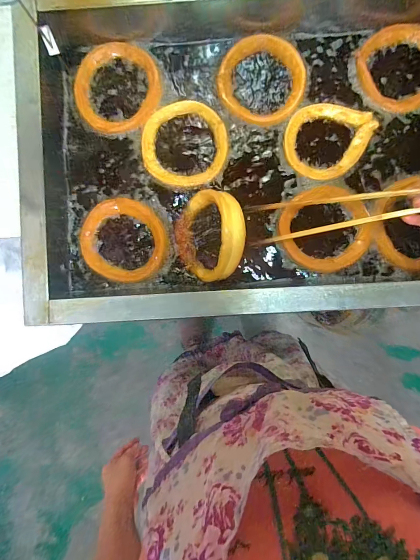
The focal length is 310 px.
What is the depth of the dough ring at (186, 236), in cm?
56.5
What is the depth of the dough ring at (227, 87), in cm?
60.0
